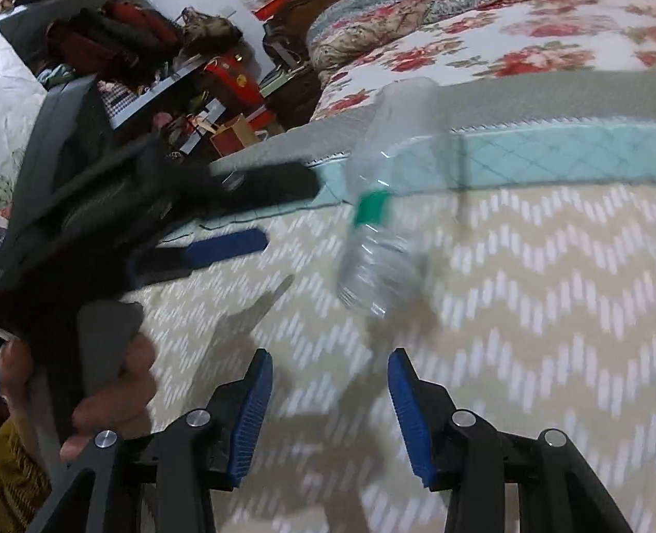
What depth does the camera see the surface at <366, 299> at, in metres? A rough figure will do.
0.13 m.
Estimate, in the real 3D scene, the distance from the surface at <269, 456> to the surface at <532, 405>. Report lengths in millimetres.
136 mm.
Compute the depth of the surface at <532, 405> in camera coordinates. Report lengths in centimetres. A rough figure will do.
10 cm.
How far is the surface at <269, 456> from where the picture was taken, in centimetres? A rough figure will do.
15 cm.
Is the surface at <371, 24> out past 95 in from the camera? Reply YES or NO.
NO.
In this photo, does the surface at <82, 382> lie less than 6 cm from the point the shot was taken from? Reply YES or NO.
NO.
